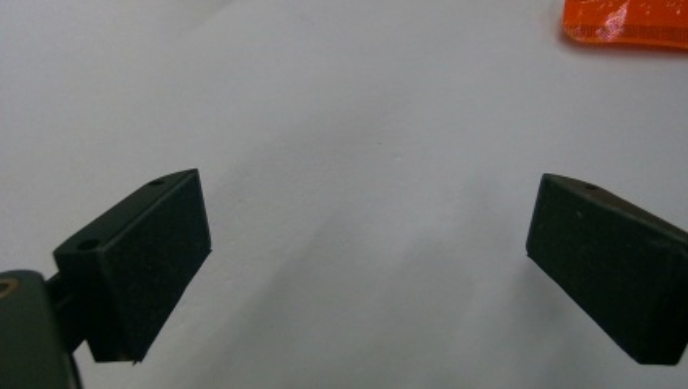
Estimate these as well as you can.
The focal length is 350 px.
Prompt: How much distance separates the camera from the spot at pixel (425, 229)?
A. 4.9 inches
B. 2.6 inches
Response: A

Prompt: How much distance separates the camera from the spot at pixel (167, 88)?
A. 3.3 inches
B. 7.0 inches
Response: B

Prompt: How much distance separates the camera from the bag located at (625, 25)?
A. 9.4 inches
B. 24.6 inches
C. 5.8 inches
D. 15.2 inches
Response: C

Prompt: How much distance separates the camera from the spot at pixel (646, 64)?
A. 3.1 inches
B. 5.6 inches
C. 0.9 inches
D. 1.7 inches
Response: B

Prompt: How much distance separates the camera from the spot at pixel (455, 136)?
A. 5.5 inches
B. 8.1 inches
Response: A

